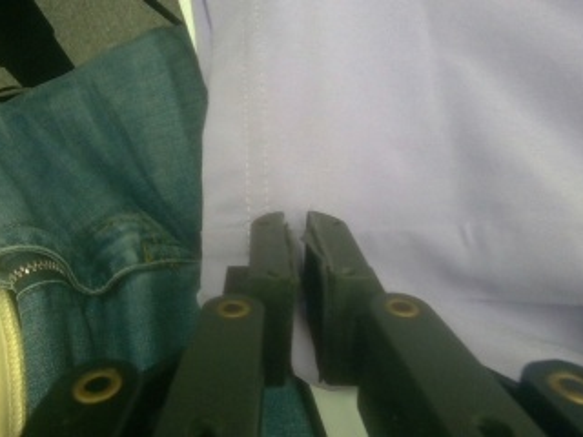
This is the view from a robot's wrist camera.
[request] distance camera point (458, 308)
Roughly is fine. Tell me briefly.
[reply] Point (458, 308) sits about 109mm away.
[request] distance camera point (572, 317)
Roughly is fine. Tell me briefly.
[reply] Point (572, 317) sits about 100mm away.
[request] distance camera point (378, 332)
Roughly is fine. Tell me briefly.
[reply] Point (378, 332) sits about 66mm away.
[request] distance camera point (567, 93)
Roughly is fine. Tell me briefly.
[reply] Point (567, 93) sits about 104mm away.
[request] distance camera point (117, 195)
Roughly is fine. Tell me briefly.
[reply] Point (117, 195) sits about 208mm away.
[request] distance camera point (487, 159)
Roughly is fine. Tell me briefly.
[reply] Point (487, 159) sits about 107mm away.
[request] Tell me how far into the scene point (427, 26) sits, measured from the camera. Roughly is fine. Tell me briefly.
[reply] Roughly 120mm from the viewpoint.
[request] Give an estimate of the distance between point (378, 332) and point (487, 159). Roughly is fine. Tell me briefly.
[reply] Straight line: 65mm.
